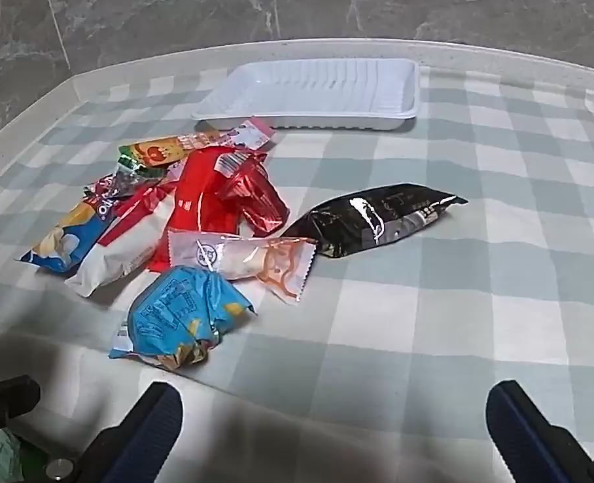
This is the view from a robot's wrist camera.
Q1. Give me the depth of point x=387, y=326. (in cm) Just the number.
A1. 26.5

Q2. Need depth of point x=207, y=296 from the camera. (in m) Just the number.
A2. 0.248

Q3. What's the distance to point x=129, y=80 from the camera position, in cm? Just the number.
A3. 69.3

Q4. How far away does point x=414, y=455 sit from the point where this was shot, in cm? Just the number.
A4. 19.7

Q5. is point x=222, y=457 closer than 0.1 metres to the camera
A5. no

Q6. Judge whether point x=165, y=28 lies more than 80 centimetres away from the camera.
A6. no

